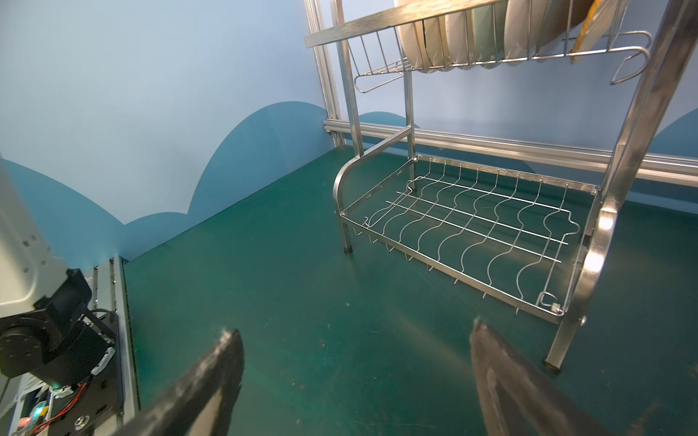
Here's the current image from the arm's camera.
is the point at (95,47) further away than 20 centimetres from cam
Yes

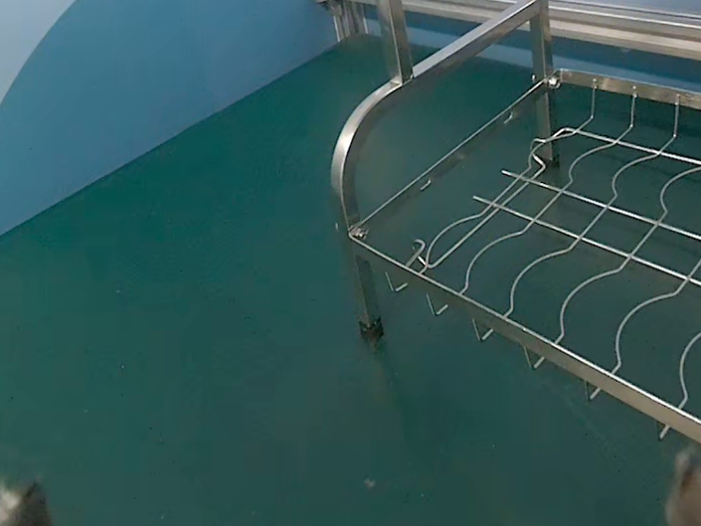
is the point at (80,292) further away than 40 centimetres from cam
Yes

